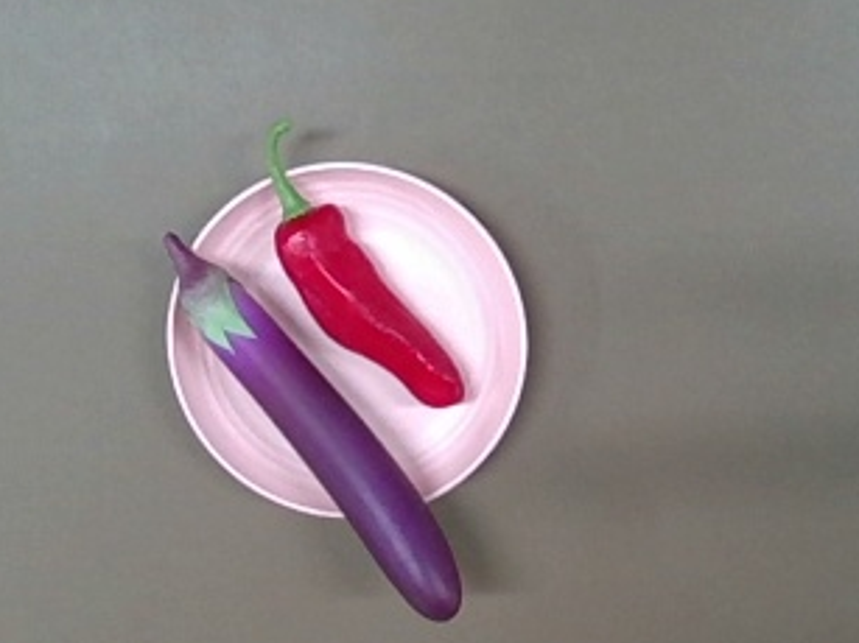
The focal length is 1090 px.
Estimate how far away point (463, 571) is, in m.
0.654
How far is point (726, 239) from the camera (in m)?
0.600
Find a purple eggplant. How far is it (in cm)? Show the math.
Pixel: (339, 451)
Edge pixels: (174, 236), (457, 605)
Span in the image = √((457 − 174)² + (605 − 236)²) = 465 px
Physical span ≈ 24.7 cm
Distance = focal length × physical span / span in the image = 1090 × 24.7 / 465 = 57.9 cm
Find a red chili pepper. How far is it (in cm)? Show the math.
Pixel: (339, 289)
Edge pixels: (271, 180), (429, 404)
Span in the image = √((429 − 271)² + (404 − 180)²) = 274 px
Physical span ≈ 14.6 cm
Distance = focal length × physical span / span in the image = 1090 × 14.6 / 274 = 58.1 cm
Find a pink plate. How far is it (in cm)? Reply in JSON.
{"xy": [421, 236], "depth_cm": 59.6}
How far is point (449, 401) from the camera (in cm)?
59.8
